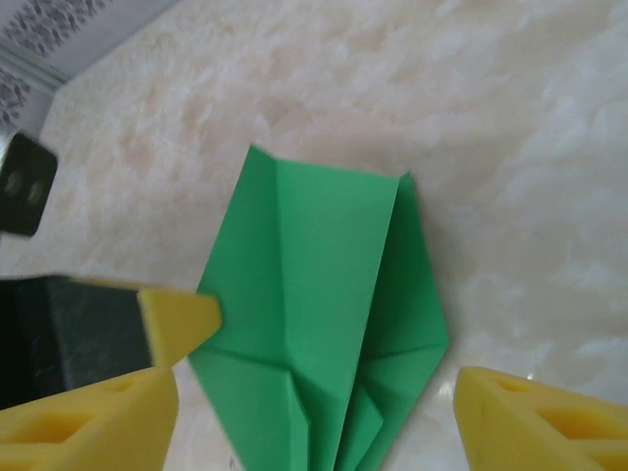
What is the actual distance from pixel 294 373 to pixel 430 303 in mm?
74

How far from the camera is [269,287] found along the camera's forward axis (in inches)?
7.11

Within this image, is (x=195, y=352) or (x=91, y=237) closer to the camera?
(x=195, y=352)

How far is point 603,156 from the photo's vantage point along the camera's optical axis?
17.3 cm

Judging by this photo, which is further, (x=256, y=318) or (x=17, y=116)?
(x=17, y=116)

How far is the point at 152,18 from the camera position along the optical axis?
0.540 metres

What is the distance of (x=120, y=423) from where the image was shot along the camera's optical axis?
6.8 centimetres

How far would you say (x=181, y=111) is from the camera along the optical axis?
40.2 cm

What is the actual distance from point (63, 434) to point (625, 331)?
0.611 ft

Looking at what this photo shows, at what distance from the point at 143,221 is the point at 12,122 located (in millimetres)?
504

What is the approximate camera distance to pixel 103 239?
407mm

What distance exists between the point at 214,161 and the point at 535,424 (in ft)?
1.048

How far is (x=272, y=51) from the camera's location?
345 millimetres

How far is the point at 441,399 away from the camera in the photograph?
0.585 ft

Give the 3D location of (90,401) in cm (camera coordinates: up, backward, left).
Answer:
(-3.1, -7.2, 4.2)

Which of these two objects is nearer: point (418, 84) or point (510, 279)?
point (510, 279)

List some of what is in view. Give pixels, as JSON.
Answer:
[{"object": "plane", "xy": [324, 285]}]

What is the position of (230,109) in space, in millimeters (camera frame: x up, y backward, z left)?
(119, -353, 77)
